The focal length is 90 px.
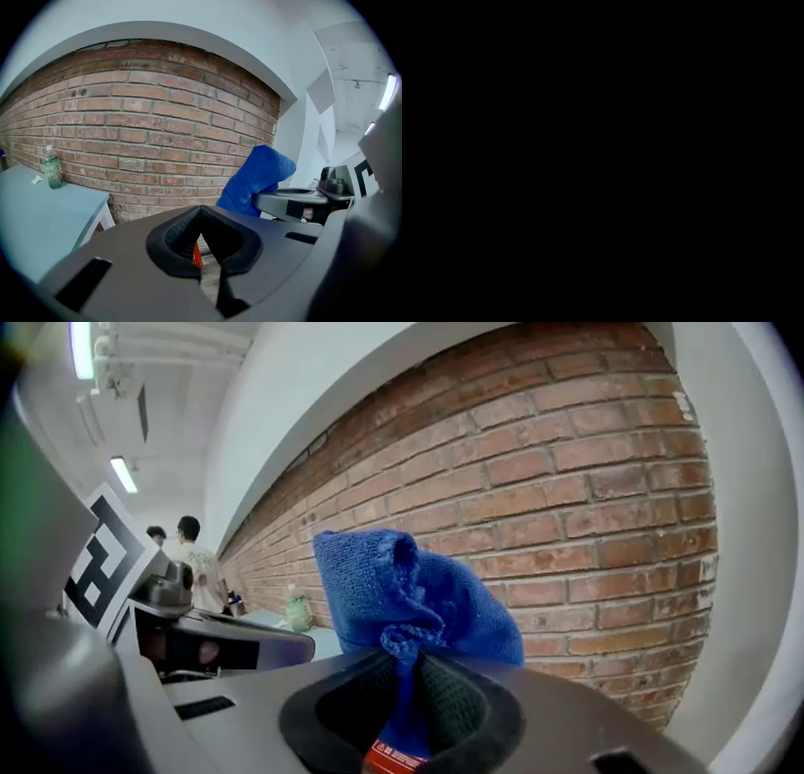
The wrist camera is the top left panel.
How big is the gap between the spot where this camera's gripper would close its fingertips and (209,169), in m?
0.35

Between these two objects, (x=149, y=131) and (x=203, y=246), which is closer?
(x=149, y=131)

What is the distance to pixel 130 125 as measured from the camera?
0.985 ft

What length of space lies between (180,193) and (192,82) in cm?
50.0

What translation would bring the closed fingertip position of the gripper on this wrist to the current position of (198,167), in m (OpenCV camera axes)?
(-0.023, -0.020, 0.329)

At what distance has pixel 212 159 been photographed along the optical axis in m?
0.45

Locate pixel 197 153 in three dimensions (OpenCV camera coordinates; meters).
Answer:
(-0.023, -0.030, 0.419)

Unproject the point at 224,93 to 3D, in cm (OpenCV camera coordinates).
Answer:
(10.4, -30.7, 38.0)

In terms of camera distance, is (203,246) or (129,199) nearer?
(129,199)

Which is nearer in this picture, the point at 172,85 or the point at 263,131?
the point at 172,85

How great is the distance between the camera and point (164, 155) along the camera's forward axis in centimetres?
37.5

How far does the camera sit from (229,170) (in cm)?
50.7

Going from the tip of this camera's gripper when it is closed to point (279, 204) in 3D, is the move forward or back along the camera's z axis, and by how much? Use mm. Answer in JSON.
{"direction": "back", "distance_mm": 20}

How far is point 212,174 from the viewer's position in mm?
474

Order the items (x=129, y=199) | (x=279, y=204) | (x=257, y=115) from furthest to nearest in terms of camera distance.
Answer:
(x=257, y=115), (x=129, y=199), (x=279, y=204)

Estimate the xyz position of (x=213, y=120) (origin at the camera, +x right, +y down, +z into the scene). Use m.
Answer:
(0.050, -0.180, 0.399)

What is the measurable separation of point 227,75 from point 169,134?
15.34 inches

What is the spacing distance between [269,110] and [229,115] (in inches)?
12.47

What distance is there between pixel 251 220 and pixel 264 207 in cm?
6.7

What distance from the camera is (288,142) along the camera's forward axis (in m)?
0.47

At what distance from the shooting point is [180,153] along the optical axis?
395 millimetres

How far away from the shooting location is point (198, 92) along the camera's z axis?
0.35 metres

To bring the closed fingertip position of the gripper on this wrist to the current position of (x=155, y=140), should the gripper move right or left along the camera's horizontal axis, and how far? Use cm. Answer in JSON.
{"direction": "left", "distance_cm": 18.9}

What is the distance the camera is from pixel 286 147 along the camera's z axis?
48.1 centimetres

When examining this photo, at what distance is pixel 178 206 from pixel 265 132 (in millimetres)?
673

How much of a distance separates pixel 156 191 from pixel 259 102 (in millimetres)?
725

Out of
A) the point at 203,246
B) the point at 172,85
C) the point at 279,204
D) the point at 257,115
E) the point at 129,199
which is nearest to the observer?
the point at 279,204
